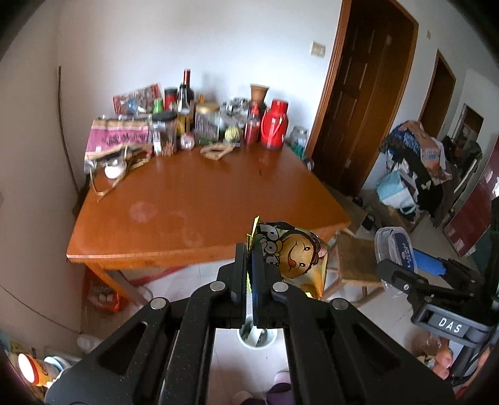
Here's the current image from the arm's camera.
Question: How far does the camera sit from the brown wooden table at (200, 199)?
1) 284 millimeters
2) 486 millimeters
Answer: 2

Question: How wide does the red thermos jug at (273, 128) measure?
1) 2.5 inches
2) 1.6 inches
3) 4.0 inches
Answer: 3

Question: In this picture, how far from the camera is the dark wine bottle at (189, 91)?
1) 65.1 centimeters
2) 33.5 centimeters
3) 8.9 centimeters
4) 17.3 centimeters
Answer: 1

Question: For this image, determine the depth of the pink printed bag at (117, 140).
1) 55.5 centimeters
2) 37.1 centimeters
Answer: 1

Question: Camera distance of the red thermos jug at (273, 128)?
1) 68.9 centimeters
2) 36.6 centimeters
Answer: 1

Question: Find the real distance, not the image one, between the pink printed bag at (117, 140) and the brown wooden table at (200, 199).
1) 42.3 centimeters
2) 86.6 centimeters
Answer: 1

